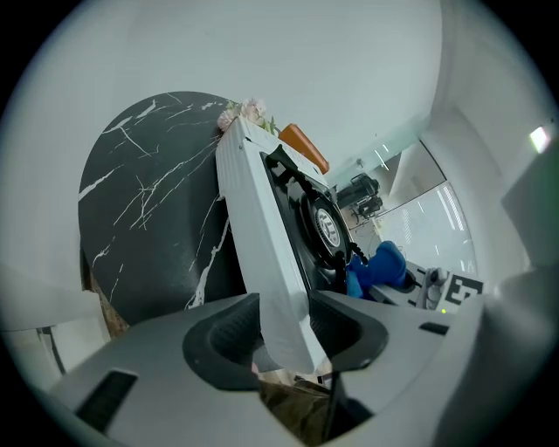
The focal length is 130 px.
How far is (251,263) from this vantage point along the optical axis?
0.119m

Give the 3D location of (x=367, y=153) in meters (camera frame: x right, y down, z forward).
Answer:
(1.266, -1.062, 1.587)

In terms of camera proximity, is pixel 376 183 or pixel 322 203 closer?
pixel 322 203

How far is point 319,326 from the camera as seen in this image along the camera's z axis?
78 millimetres

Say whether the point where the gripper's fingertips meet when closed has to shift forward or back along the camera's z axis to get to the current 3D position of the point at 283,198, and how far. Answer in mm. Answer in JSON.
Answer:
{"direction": "forward", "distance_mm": 22}

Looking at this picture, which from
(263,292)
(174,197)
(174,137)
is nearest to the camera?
(263,292)

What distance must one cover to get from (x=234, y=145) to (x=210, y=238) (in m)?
0.128

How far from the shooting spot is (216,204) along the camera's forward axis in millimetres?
177

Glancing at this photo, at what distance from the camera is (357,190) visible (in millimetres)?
457

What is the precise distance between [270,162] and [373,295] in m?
0.245

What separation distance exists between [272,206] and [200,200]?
0.112 meters

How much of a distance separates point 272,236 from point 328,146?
161.3 cm

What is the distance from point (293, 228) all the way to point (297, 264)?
0.114 feet

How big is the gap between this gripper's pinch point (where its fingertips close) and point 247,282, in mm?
47

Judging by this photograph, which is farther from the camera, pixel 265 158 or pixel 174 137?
pixel 174 137

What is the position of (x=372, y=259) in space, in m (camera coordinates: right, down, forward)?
(0.143, 0.054, 0.178)

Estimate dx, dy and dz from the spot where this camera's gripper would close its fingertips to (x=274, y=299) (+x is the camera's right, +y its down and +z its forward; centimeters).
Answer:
(-1.4, 1.3, 0.0)

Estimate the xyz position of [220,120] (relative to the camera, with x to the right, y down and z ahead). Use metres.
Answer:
(-0.136, -0.237, 0.236)

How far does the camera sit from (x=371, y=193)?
1.435 feet

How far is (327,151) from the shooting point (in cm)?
139.6

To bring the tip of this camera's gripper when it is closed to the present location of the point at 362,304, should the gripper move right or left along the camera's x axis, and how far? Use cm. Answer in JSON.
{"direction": "right", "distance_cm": 3.9}

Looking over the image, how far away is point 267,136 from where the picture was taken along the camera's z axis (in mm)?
185

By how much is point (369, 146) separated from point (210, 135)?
2.052 m

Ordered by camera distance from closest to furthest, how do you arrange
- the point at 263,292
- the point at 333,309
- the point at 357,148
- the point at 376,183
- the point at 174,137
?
1. the point at 333,309
2. the point at 263,292
3. the point at 174,137
4. the point at 376,183
5. the point at 357,148

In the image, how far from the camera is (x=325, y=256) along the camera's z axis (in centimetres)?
15.7

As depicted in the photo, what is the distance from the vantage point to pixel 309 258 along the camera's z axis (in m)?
0.127
